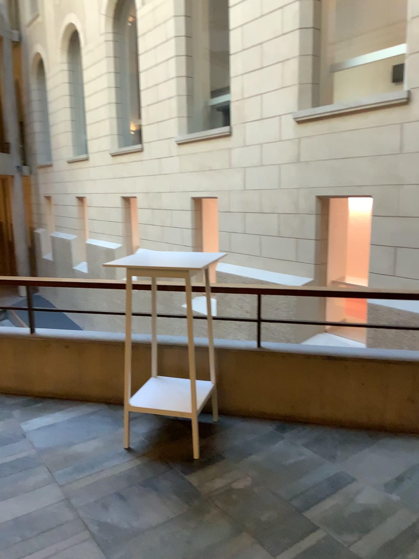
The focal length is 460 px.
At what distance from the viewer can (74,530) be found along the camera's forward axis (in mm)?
2182

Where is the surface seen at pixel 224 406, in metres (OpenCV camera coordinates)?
(0.12, 0.96, 3.34)

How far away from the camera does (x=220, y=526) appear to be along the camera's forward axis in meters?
2.21

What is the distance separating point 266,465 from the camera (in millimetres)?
2693

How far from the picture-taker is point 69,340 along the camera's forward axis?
3.57 meters

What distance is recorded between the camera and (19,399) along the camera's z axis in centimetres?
361

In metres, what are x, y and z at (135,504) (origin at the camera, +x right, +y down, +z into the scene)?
(-0.37, 1.18, 2.36)

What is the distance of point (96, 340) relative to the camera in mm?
3533

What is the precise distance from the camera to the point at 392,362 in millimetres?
3035

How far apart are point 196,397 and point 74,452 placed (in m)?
0.82

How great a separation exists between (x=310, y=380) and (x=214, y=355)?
2.25 ft

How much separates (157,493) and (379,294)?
1.83 metres

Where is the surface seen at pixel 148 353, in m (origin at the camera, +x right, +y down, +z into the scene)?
(-0.44, 0.59, 3.39)

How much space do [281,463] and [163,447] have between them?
0.72 m

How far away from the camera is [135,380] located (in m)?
3.32

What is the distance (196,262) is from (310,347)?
41.5 inches

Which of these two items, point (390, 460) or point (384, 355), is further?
point (384, 355)

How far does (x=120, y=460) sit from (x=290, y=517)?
3.43ft

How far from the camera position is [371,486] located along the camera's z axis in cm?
248
